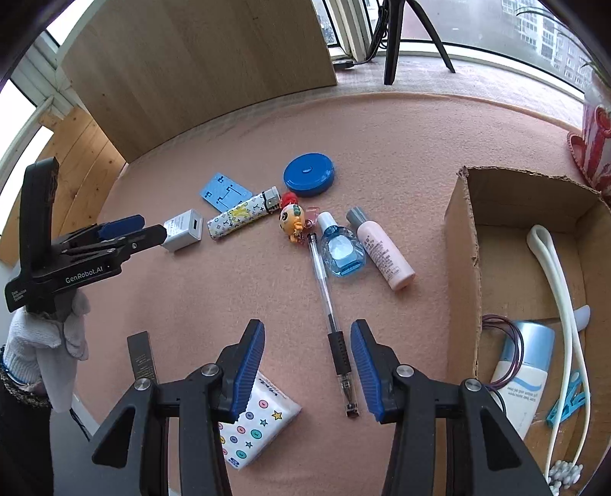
Can the camera see the open cardboard box right now? Answer yes or no.
yes
Who's closer to the camera, pixel x=392, y=85 or pixel x=474, y=174?
pixel x=474, y=174
So how far away from us is the tissue pack in this picture, in millimeters?
132 mm
Along the viewing direction, how far away is the adapter, in millimeters?
226 mm
If I'm looking through this camera, how far away is the black strip, in millimeters?
217 mm
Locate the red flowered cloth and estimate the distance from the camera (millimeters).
The camera can't see the red flowered cloth from here.
